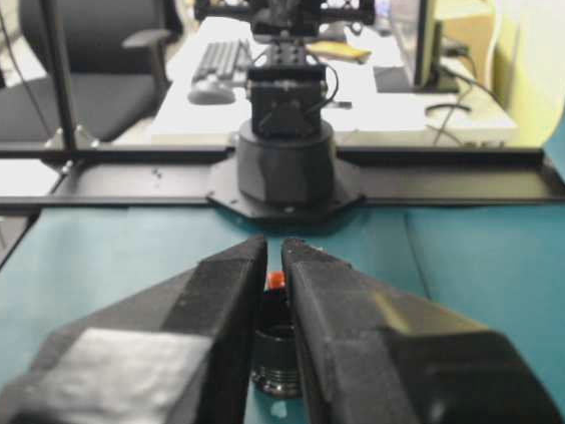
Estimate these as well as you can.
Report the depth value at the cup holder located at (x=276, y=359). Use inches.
The camera is 19.0 inches from the cup holder located at (x=276, y=359).
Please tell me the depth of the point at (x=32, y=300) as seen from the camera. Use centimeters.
Estimated at 64.4 centimeters.
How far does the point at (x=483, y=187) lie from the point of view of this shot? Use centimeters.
The camera is 88.6 centimeters from the point at (x=483, y=187).
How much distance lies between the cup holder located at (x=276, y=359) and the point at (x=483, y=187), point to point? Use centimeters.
Estimated: 51.9 centimeters.
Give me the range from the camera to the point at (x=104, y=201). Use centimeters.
Approximately 83.7 centimeters.
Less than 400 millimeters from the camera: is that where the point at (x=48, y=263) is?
no
